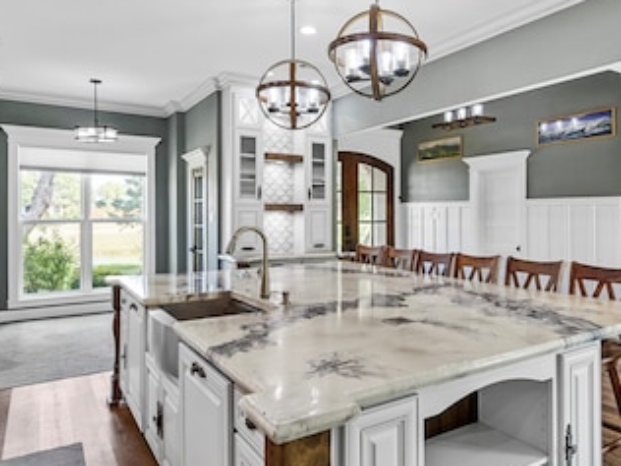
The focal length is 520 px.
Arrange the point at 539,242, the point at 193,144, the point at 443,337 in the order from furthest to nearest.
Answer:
1. the point at 193,144
2. the point at 539,242
3. the point at 443,337

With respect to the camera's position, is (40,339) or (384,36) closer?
(384,36)

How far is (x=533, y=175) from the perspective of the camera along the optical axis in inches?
230

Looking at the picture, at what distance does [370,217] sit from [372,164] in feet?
2.73

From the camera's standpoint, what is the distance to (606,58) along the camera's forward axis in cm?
307

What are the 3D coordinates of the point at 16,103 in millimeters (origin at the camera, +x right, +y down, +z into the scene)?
(-3596, -1660, 6990)

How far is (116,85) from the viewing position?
645 cm

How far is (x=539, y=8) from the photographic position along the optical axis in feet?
11.2

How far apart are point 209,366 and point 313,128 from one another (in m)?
4.76

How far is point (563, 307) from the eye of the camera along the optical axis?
222 centimetres

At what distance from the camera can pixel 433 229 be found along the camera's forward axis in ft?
24.2

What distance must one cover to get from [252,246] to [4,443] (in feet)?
10.5

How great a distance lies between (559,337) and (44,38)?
491 cm

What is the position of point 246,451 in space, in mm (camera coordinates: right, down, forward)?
(-168, 633, 1591)

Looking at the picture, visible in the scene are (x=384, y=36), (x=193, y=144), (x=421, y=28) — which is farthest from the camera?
(x=193, y=144)

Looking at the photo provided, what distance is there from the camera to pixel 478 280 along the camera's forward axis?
11.0 ft

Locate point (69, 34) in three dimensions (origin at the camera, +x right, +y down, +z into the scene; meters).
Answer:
(-2.01, -1.73, 4.69)

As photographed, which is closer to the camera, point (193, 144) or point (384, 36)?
point (384, 36)

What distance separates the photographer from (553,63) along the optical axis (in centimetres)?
346

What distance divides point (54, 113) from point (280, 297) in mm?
5822

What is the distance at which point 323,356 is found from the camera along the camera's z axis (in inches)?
65.2

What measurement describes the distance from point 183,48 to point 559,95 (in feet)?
13.3

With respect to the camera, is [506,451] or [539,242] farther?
[539,242]
